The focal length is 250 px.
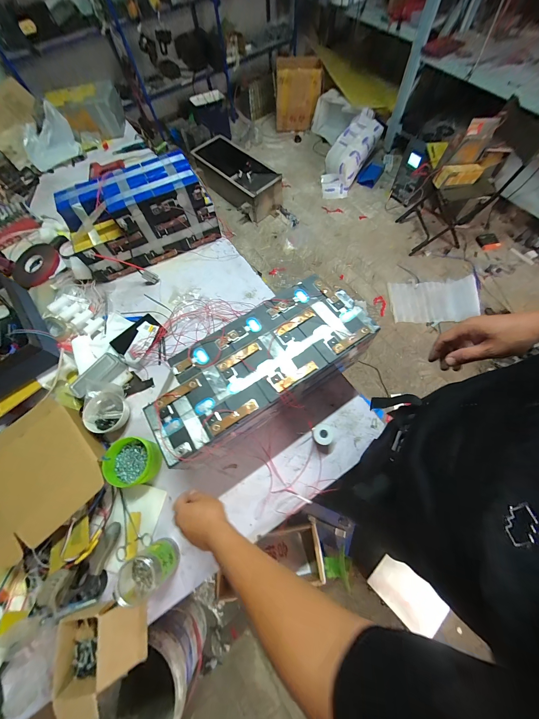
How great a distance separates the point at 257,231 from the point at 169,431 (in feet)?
6.165

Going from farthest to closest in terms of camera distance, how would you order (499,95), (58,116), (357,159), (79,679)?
(357,159), (499,95), (58,116), (79,679)

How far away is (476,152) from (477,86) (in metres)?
0.427

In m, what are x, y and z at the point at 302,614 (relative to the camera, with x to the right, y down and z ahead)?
(0.037, 0.284, 0.281)

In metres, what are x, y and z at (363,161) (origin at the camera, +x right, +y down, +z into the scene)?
(0.776, -1.633, 2.078)

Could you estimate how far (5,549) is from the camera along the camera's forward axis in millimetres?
549

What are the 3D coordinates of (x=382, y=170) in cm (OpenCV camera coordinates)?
(94.9, -158.9, 212.5)

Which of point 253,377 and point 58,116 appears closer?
point 253,377

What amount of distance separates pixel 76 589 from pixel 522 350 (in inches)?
39.46

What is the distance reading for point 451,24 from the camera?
1521mm

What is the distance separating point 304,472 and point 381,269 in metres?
1.611

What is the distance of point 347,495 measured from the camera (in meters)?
0.542

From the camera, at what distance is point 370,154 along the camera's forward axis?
2.102m

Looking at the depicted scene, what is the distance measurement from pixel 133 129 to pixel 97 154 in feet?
0.834

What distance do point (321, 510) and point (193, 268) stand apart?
3.731ft

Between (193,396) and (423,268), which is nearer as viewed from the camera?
(193,396)

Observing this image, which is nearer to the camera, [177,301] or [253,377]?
[253,377]

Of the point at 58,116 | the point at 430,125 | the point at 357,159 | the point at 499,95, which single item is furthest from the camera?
the point at 357,159

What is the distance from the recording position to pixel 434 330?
63.18 inches

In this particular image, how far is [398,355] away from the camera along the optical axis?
5.008 ft

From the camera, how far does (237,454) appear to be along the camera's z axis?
26.62 inches

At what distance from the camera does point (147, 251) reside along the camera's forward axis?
2.997ft

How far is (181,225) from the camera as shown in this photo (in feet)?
2.879
